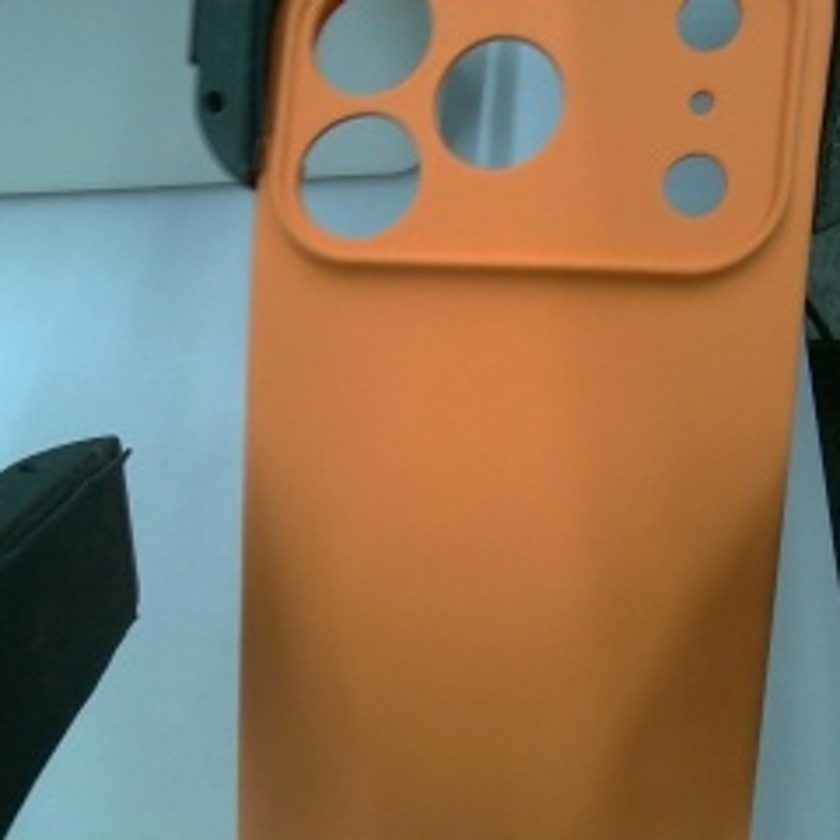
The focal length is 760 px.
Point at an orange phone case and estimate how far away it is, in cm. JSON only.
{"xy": [526, 358], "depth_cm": 9.2}
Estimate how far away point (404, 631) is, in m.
0.10
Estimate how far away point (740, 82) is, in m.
0.09
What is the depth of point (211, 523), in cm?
23.2
